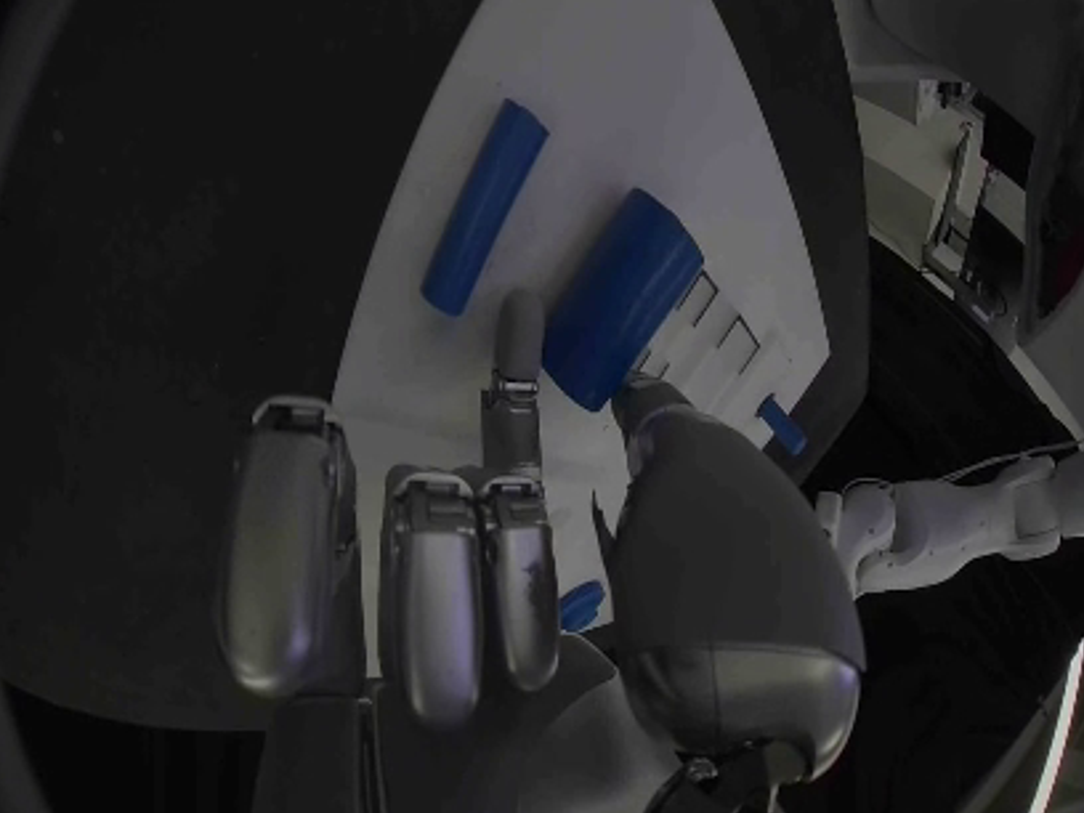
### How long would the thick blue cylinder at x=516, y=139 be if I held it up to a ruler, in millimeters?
51 millimeters

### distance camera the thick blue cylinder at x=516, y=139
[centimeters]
8.1 centimeters

